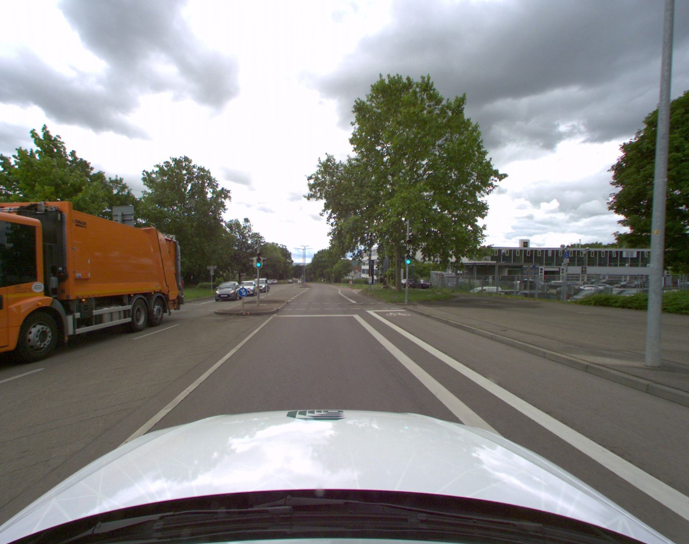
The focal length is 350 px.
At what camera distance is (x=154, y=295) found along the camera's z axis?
11.3m

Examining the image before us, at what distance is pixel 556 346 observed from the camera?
7.34m

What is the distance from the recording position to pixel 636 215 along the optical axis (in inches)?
743

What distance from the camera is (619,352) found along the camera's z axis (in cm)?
675

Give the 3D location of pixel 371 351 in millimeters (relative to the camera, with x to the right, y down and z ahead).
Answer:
(539, 1637, 7346)

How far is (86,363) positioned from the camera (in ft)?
20.0

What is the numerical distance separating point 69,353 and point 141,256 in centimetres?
415

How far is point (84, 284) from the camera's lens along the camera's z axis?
25.4 feet

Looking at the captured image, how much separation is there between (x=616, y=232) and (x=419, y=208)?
10.5 m

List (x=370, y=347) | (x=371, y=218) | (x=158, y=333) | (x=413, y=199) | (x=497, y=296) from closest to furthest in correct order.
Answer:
(x=370, y=347), (x=158, y=333), (x=413, y=199), (x=371, y=218), (x=497, y=296)

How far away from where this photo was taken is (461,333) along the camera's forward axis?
383 inches

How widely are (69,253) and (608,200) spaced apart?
2350 cm

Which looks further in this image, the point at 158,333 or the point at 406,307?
the point at 406,307

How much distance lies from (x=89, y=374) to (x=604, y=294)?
2185 centimetres

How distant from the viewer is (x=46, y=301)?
6.42 metres

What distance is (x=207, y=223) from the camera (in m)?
44.0

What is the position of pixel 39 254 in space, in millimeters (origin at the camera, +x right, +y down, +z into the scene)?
(-6110, -353, 6377)

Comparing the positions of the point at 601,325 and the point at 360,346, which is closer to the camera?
the point at 360,346

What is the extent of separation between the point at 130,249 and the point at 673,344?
1340cm

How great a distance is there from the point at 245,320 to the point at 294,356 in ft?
21.3

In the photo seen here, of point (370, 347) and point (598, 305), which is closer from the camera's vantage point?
point (370, 347)

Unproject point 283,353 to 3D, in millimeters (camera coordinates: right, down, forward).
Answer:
(-1286, 1669, 7093)

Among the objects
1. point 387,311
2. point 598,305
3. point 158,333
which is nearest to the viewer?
point 158,333
